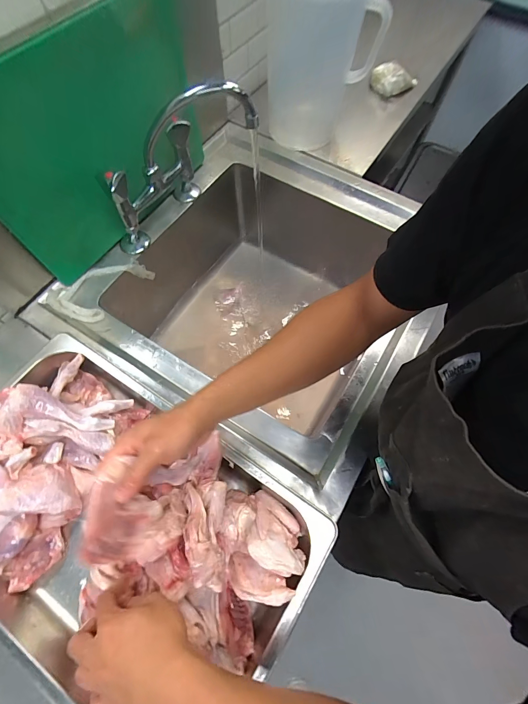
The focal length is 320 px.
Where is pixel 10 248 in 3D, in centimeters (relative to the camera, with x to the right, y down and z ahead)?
(-50.7, -20.7, 63.0)

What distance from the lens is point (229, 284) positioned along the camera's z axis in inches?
37.53

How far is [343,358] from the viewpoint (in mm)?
409

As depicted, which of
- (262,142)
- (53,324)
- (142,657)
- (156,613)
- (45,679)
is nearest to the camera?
(142,657)

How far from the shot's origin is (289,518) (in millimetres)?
432

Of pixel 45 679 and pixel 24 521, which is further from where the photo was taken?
pixel 24 521

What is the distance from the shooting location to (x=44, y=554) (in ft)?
1.430

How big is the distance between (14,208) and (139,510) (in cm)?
54.8

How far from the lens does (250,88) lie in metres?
0.833

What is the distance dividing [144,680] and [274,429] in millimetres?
322

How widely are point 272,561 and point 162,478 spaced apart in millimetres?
171

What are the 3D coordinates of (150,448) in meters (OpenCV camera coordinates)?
(-0.112, 0.095, 0.312)

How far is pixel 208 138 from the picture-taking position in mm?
773

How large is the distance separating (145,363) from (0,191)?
35.7cm

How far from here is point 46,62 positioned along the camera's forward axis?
18.49 inches

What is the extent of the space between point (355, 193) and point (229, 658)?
33.47 inches

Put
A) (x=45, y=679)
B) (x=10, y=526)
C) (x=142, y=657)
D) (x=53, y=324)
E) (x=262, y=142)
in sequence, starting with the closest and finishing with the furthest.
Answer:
(x=142, y=657) < (x=45, y=679) < (x=10, y=526) < (x=53, y=324) < (x=262, y=142)

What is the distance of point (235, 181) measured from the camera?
0.793 meters

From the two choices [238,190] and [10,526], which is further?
[238,190]

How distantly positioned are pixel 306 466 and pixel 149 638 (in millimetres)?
286

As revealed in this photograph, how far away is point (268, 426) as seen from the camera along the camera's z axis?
528 mm

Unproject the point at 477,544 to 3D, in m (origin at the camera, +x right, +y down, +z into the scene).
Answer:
(0.171, 0.154, 0.252)

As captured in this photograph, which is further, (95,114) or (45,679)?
(95,114)
